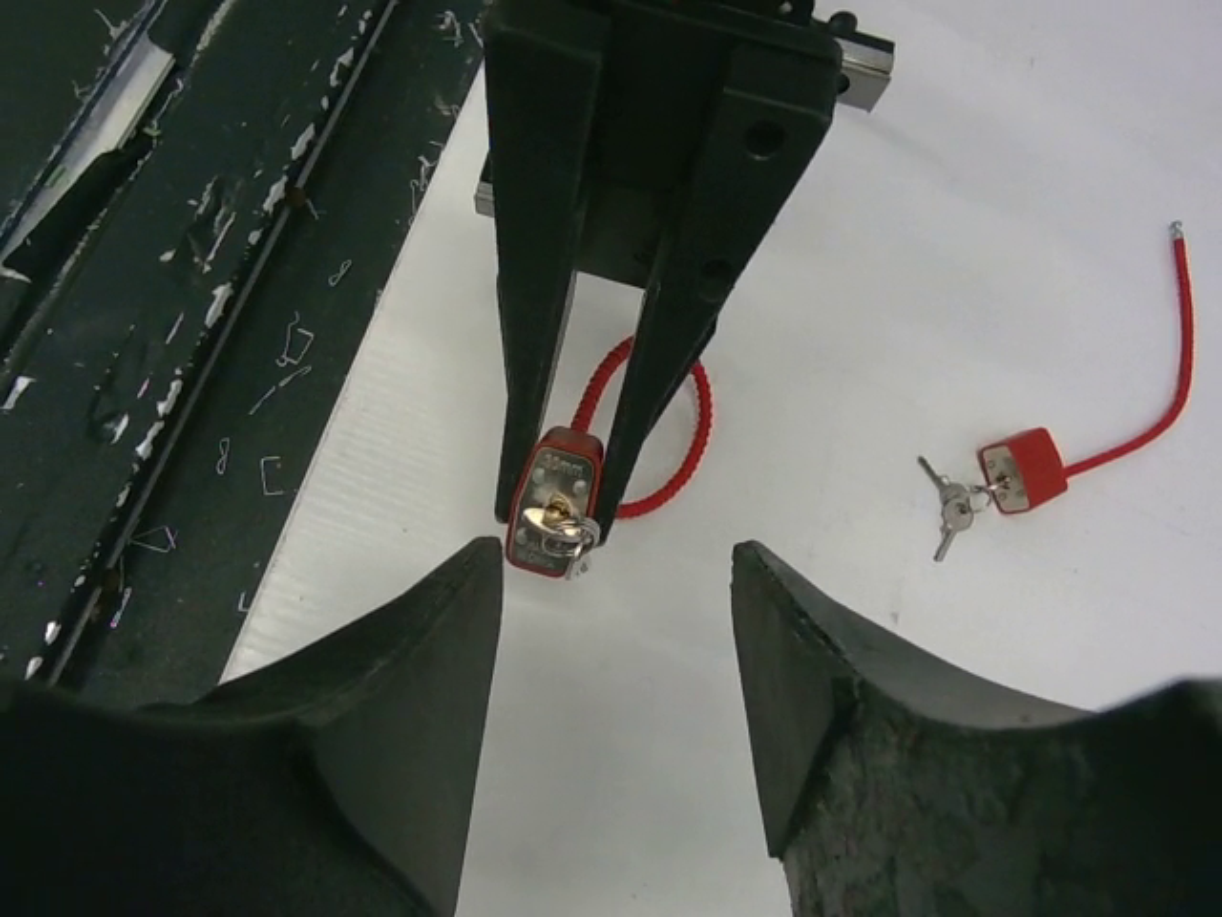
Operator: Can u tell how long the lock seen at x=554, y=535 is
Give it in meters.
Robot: 0.038 m
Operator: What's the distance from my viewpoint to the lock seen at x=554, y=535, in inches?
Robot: 7.0 in
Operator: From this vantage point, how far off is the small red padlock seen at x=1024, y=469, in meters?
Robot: 0.337 m
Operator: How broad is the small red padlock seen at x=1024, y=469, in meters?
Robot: 0.035 m
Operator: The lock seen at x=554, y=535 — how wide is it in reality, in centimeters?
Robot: 1.9 cm
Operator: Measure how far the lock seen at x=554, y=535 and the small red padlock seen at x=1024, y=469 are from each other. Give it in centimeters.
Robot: 25.5 cm
